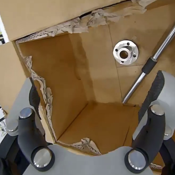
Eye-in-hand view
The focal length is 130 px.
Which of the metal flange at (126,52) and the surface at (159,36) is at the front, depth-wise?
surface at (159,36)

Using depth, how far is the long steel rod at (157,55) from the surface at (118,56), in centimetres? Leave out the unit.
8.3

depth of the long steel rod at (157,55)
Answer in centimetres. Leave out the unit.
24.0

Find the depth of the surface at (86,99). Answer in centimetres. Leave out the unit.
39.1

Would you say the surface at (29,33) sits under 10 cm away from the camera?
no

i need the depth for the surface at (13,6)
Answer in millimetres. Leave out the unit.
172

